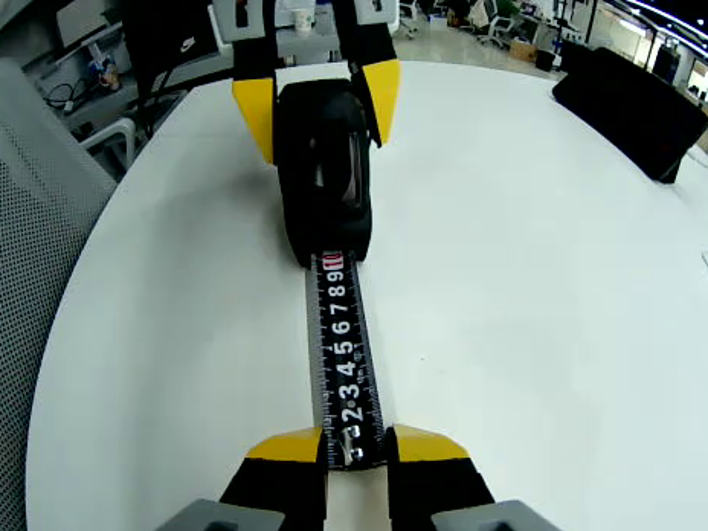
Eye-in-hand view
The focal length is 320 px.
How distant is pixel (580,130) from pixel (563,460)? Measure in millimetres. No need to be exact. Answer in JSON. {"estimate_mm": 394}
Which is nearer in depth, pixel (377,196) or pixel (173,478)? Answer in JSON. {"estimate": "pixel (173,478)"}
Is the camera closer to pixel (286,371) than to pixel (580,130)? Answer in JSON. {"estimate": true}
Depth to pixel (563,460), please. Measure in millimetres. No need to be exact. Answer in JSON. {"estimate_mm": 105}
How far away does pixel (487,400) sit from the point where this was shot? Measure in millimetres. No need to be exact. Answer in JSON. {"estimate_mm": 128}
distance from pixel (487,400) to pixel (286,371)? Measure in millimetres. No need to be exact. Answer in JSON. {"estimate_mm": 92}
Tell me the distance from the viewpoint to pixel (147,353). Measure in millimetres. No need to be exact. Answer in JSON. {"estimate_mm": 142}
